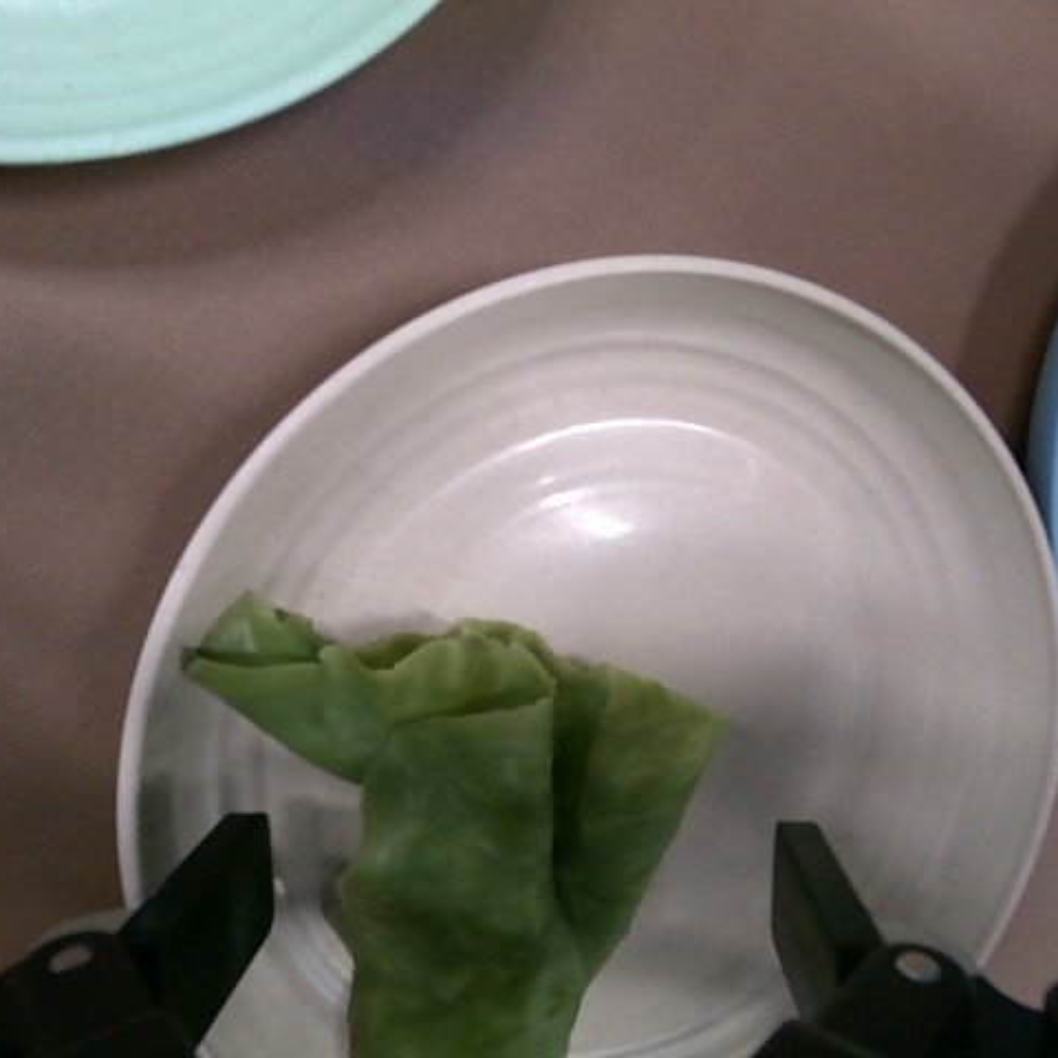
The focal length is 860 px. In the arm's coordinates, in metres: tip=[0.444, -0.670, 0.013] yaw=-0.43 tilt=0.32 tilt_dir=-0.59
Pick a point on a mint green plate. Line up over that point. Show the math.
Mint green plate: at (5, 82)
Going straight down, the gripper lands at: (524, 861)
Offset right in the picture ≈ -0.075 m
Offset up in the picture ≈ 0.135 m
Picture right, in the arm's axes = (cos(yaw), sin(yaw)) = (cos(-0.43), sin(-0.43)) = (0.909, -0.417)
Picture up, in the arm's axes = (-sin(yaw), cos(yaw)) = (0.417, 0.909)
Move = offset right × picture right + offset up × picture up = -0.075 × (0.909, -0.417) + 0.135 × (0.417, 0.909) = (-0.012, 0.154) m
New position = tip + move = (0.444, -0.670) + (-0.012, 0.154) = (0.432, -0.516) m
Length of the move = √((-0.012)² + 0.154²) = 0.154 m
Lined up before the move (within 0.02 m)? 0.154 ≥ 0.02, so no
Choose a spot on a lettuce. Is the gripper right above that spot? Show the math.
Lettuce: at (530, 776)
Going straight down, the gripper lands at: (524, 861)
Offset right in the picture ≈ -0.002 m
Offset up in the picture ≈ 0.024 m
Picture right, in the arm's axes = (cos(yaw), sin(yaw)) = (cos(-0.43), sin(-0.43)) = (0.909, -0.417)
Picture up, in the arm's axes = (-sin(yaw), cos(yaw)) = (0.417, 0.909)
Move = offset right × picture right + offset up × picture up = -0.002 × (0.909, -0.417) + 0.024 × (0.417, 0.909) = (0.008, 0.023) m
New position = tip + move = (0.444, -0.670) + (0.008, 0.023) = (0.452, -0.647) m
Length of the move = √(0.008² + 0.023²) = 0.024 m
Lined up (within 0.02 m)? 0.024 ≥ 0.02, so no
